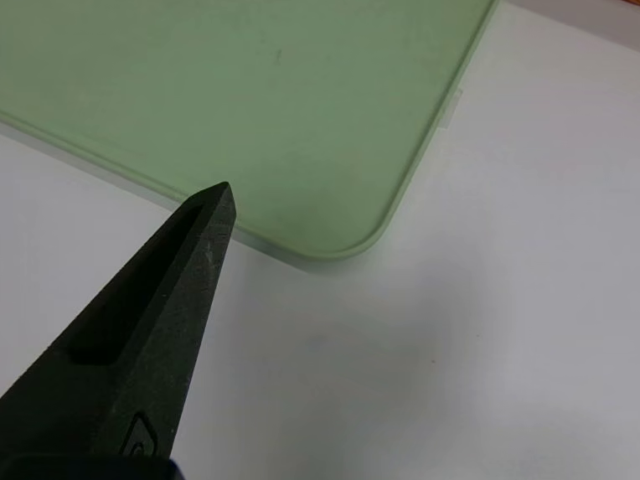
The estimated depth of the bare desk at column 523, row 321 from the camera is 26.2 cm.
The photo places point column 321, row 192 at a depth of 29.5 cm.
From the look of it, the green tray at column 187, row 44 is 33.8 cm from the camera.
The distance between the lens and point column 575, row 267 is 27.1 cm.
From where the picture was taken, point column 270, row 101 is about 31.9 cm away.
